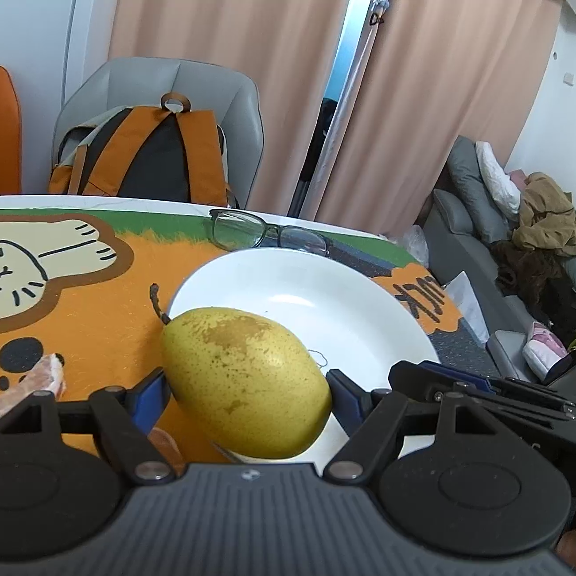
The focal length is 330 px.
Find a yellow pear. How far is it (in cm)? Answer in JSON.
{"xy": [236, 371], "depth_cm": 11.5}
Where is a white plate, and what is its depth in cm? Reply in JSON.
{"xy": [354, 328], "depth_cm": 27.1}
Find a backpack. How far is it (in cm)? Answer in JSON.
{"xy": [153, 153], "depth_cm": 55.3}
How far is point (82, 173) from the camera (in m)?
0.518
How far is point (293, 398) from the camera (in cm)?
11.4
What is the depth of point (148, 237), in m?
0.324
